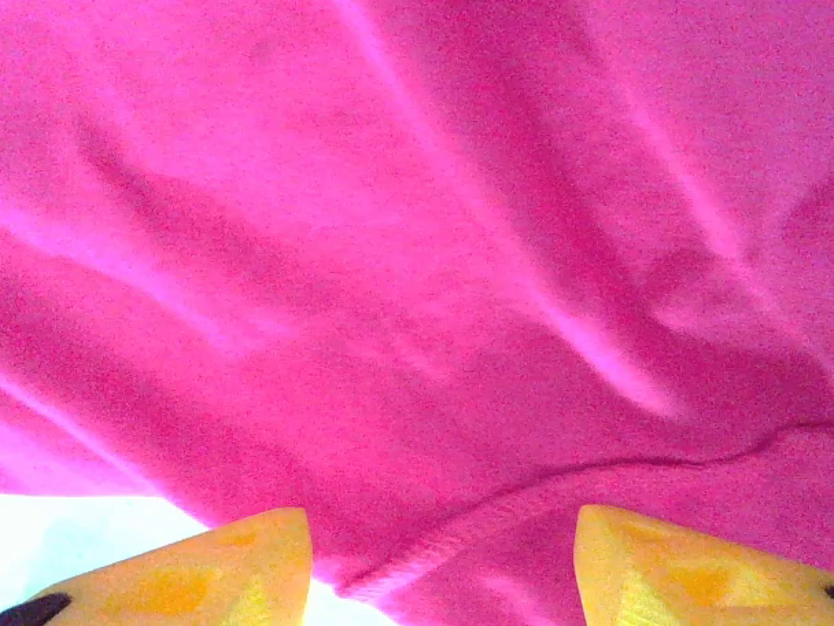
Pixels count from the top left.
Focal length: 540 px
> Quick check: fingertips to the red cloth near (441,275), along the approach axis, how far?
0.037 metres
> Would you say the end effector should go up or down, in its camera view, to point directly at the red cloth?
up
